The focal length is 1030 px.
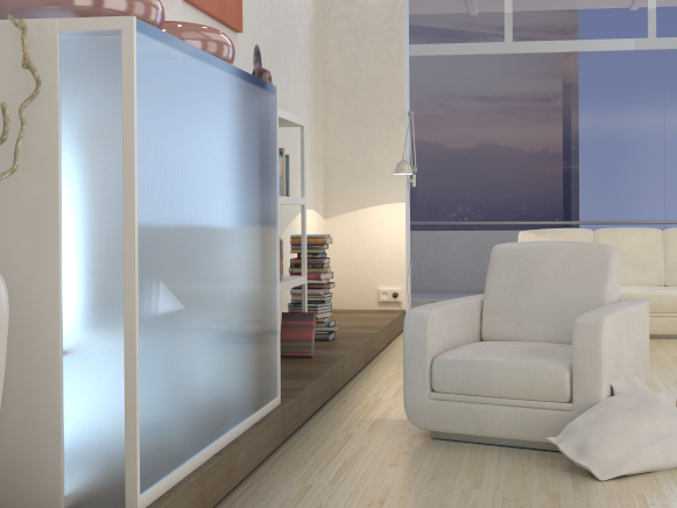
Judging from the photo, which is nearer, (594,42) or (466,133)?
(594,42)

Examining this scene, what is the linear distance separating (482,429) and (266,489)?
1089 mm

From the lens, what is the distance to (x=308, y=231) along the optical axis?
8.35m

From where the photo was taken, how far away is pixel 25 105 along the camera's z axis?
9.26 feet

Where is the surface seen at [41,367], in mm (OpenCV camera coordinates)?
(-839, 320, 2993)

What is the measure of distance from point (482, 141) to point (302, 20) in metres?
9.44

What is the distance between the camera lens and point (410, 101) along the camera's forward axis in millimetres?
16436

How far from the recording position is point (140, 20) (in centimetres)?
296

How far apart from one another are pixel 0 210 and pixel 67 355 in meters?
0.46

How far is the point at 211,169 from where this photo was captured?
11.8 ft

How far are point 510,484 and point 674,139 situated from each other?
7980mm

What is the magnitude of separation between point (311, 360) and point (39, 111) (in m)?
3.20

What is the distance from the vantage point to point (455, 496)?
12.0 ft

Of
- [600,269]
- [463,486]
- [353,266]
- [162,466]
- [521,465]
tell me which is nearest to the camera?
[162,466]

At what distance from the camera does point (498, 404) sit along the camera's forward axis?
441 centimetres

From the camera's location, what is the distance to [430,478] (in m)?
3.91

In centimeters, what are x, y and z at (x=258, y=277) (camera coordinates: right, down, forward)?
(-32, 10, 422)

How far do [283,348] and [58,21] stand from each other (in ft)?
11.1

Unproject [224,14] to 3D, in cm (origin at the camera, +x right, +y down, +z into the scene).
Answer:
(-65, -138, 594)

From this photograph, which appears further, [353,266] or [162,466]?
[353,266]

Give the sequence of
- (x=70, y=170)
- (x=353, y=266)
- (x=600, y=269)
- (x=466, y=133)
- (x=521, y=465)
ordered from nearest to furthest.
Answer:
(x=70, y=170) < (x=521, y=465) < (x=600, y=269) < (x=353, y=266) < (x=466, y=133)

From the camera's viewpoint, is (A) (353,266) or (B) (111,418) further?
(A) (353,266)

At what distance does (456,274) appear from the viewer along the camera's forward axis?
1250 cm
